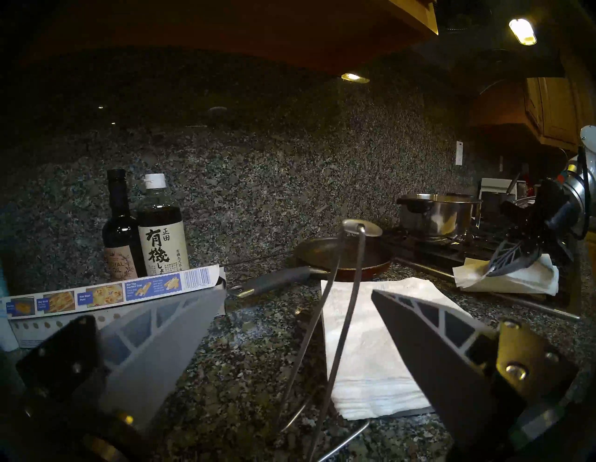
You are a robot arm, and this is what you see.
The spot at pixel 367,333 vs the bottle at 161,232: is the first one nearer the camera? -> Yep.
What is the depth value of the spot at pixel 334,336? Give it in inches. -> 8.3 inches.
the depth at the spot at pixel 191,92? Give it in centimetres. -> 39.7 centimetres.
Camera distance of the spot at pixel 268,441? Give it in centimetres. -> 15.1 centimetres.
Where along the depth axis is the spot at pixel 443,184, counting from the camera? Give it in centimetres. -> 94.1 centimetres.
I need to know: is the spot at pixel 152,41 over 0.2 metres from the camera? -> Yep.
